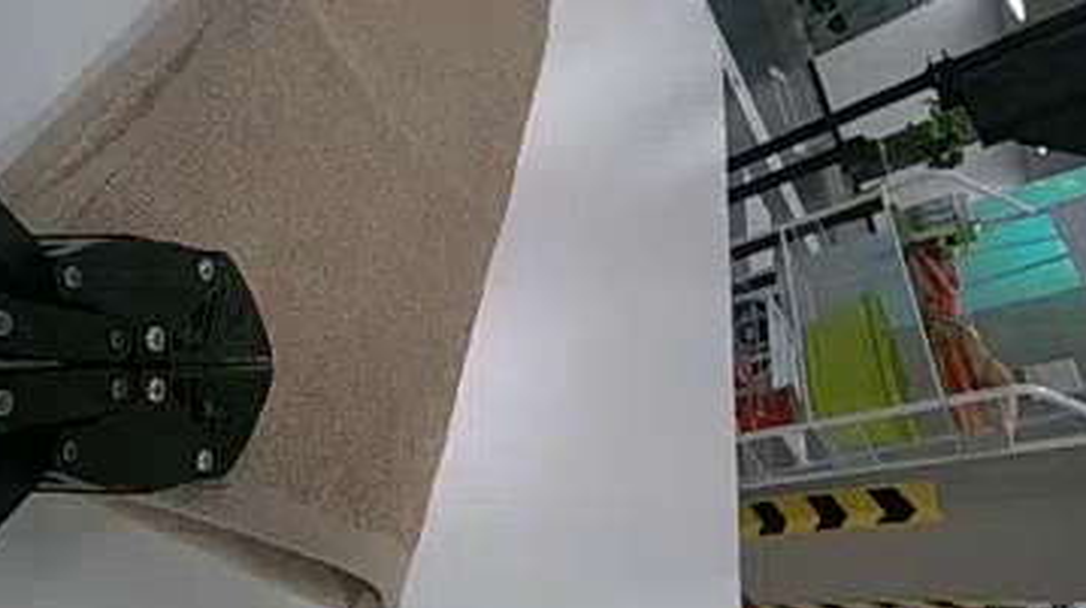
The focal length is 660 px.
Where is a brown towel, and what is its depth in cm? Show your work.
Position in the image: (291, 137)
Edge pixels: (2, 190), (473, 313)
Size in pixels = √((473 - 2)² + (313 - 190)²) = 487 px
True size ≈ 17.7 cm
Depth = focal length · true size / size in pixels = 660 · 17.7 / 487 = 24.0 cm
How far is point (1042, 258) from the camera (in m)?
2.06
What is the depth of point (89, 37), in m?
0.20
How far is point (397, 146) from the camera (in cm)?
28.8
